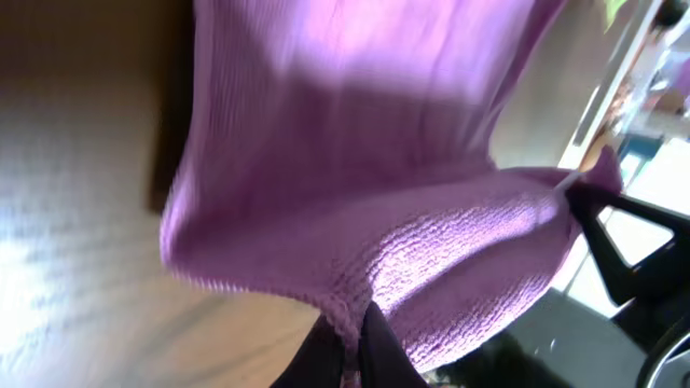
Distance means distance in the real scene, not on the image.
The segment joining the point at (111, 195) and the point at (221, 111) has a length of 1.6 inches.
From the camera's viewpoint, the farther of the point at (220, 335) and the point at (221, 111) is the point at (220, 335).
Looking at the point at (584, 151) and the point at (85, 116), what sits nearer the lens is the point at (85, 116).
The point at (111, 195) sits 4.1 inches from the camera.
